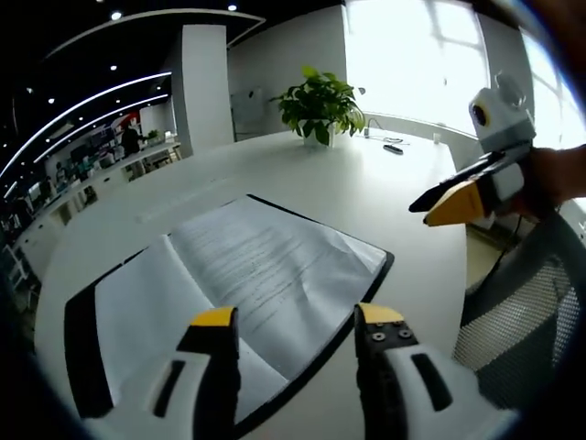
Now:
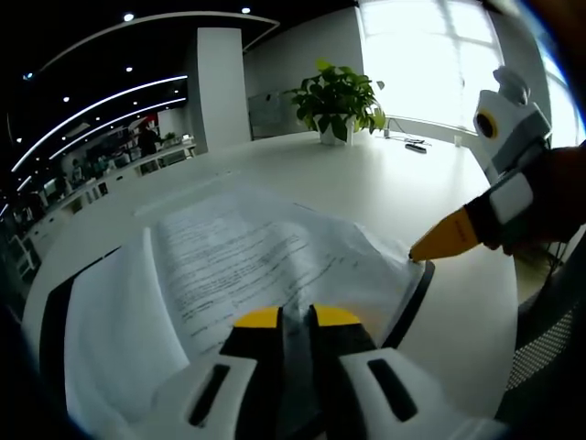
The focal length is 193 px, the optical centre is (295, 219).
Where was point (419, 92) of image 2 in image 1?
[401, 90]
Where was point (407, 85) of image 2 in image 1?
[389, 83]
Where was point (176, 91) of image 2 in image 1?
[158, 87]
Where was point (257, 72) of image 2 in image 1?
[240, 69]
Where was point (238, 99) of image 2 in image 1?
[221, 97]
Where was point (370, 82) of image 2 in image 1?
[352, 88]
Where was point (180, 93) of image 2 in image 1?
[163, 89]
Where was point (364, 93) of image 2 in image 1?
[346, 100]
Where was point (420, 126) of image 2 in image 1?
[400, 122]
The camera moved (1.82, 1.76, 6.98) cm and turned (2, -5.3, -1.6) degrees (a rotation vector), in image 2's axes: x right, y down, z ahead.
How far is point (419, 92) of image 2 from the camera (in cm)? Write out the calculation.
Match in image 1: (401, 90)
Lens distortion: too large to triangulate
Depth by eye ≈ 139.6 cm
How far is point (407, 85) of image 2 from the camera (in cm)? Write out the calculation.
Match in image 1: (389, 83)
Lens distortion: too large to triangulate
Depth by eye ≈ 145.3 cm
